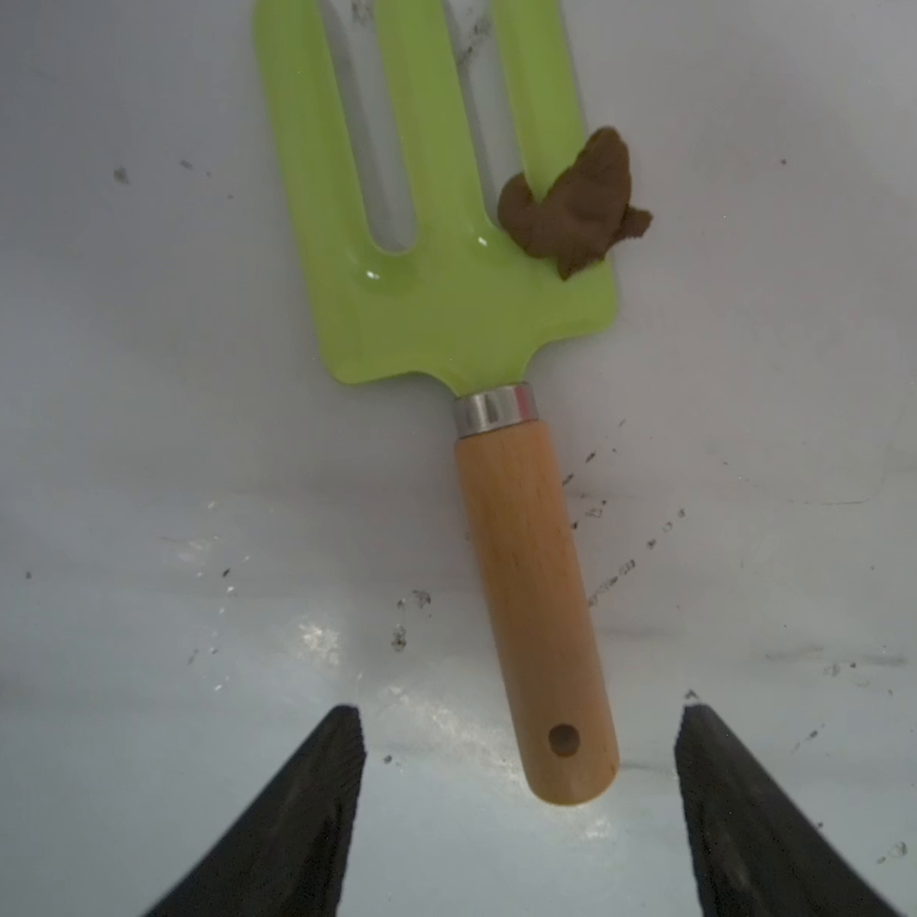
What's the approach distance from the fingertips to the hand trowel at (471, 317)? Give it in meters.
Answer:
0.055 meters.
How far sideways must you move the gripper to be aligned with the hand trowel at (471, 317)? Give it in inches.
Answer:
Left 0.5 inches.
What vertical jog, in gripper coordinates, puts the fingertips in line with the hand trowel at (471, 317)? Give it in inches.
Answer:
Up 2.4 inches.
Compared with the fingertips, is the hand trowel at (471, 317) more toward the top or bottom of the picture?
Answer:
Top.
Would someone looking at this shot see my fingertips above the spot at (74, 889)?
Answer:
Yes.
